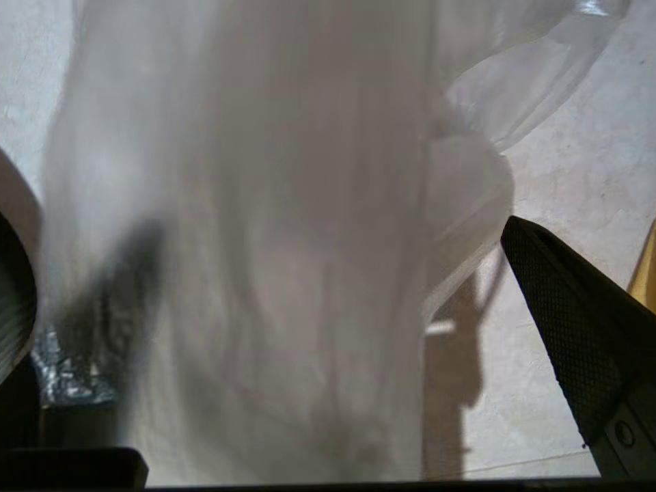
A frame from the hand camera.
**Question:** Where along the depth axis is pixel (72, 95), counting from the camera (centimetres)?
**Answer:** approximately 25.6 centimetres

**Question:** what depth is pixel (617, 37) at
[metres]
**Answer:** approximately 0.269 metres

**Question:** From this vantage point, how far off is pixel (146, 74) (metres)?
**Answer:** approximately 0.247 metres

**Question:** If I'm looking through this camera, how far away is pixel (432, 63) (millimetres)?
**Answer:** approximately 226 millimetres

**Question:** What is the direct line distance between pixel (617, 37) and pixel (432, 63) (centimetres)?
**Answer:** approximately 13.1 centimetres

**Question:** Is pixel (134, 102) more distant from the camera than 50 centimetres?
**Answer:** no

